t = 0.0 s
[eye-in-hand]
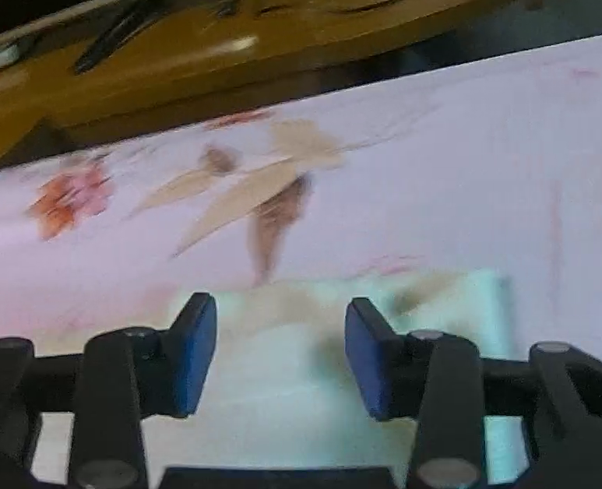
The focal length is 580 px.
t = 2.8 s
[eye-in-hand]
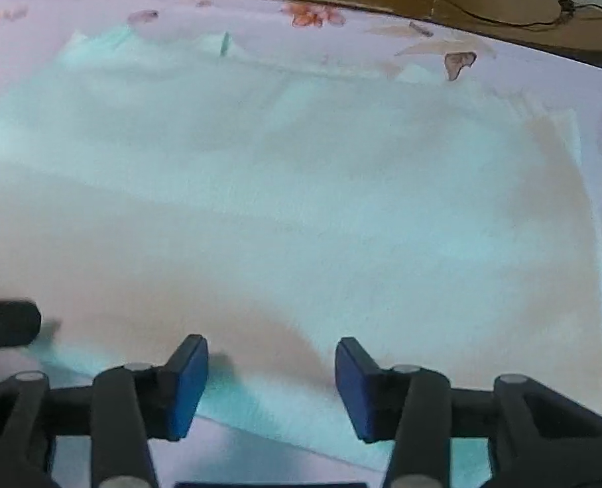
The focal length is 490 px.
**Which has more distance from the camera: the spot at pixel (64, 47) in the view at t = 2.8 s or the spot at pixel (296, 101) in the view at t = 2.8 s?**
The spot at pixel (64, 47) in the view at t = 2.8 s

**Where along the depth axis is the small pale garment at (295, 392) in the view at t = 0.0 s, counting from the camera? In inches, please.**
8.2 in

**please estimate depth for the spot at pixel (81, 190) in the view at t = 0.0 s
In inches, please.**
14.0 in

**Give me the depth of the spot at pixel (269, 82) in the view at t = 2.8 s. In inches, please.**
13.0 in

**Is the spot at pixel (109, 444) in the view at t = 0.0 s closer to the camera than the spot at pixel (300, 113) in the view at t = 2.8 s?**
Yes

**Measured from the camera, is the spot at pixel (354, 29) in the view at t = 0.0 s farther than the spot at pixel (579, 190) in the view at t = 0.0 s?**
Yes

